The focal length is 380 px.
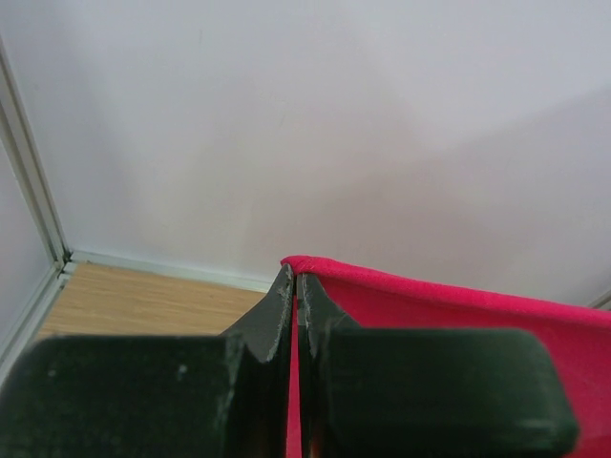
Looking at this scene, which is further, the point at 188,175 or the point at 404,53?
the point at 188,175

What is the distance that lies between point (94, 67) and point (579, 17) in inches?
24.89

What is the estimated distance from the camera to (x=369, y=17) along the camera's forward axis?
0.462 meters

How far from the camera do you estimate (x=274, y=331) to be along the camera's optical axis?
0.087 m

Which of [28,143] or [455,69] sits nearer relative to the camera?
[455,69]

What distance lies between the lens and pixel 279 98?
541 millimetres

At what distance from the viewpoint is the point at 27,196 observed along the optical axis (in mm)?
641

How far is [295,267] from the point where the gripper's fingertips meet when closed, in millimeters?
6

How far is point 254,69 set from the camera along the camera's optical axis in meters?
0.511

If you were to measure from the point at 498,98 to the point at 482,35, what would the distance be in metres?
0.098

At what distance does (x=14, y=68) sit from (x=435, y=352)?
68.0cm

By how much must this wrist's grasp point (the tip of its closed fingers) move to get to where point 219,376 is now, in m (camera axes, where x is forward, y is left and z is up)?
(-0.115, 0.005, 0.005)

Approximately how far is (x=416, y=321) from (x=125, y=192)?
62.8 cm

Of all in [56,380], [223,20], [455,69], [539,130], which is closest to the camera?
[56,380]

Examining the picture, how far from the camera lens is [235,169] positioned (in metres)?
0.630

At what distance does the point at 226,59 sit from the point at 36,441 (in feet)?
1.779

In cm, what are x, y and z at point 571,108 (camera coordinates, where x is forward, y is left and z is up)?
(53.8, -38.5, 17.8)

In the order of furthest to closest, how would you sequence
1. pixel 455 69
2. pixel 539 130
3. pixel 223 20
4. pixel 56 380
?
pixel 539 130, pixel 455 69, pixel 223 20, pixel 56 380

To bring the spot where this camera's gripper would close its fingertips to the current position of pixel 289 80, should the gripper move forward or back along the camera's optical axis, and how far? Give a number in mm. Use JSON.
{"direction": "forward", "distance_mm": 373}

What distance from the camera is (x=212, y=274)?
81.9 cm

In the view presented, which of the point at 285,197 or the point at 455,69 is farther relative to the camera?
the point at 285,197

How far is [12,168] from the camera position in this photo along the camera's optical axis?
59.2 centimetres

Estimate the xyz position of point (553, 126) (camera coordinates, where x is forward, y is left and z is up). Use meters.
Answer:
(0.559, -0.372, 0.158)

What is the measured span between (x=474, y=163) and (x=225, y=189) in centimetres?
42.2

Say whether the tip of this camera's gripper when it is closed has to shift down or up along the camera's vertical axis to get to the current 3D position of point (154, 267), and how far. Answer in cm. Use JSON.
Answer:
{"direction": "down", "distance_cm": 6.0}

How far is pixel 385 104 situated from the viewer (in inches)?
21.39

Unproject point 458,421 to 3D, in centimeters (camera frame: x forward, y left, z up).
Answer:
(3.0, -1.2, -1.5)
